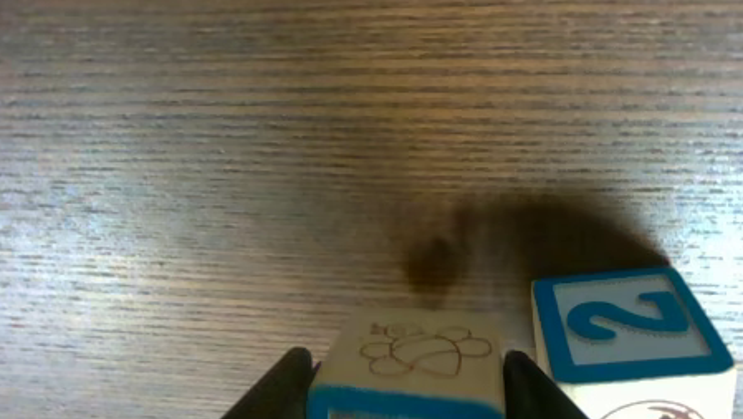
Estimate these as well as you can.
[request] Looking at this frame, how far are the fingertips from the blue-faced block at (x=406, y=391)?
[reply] My estimate: 0.7 inches.
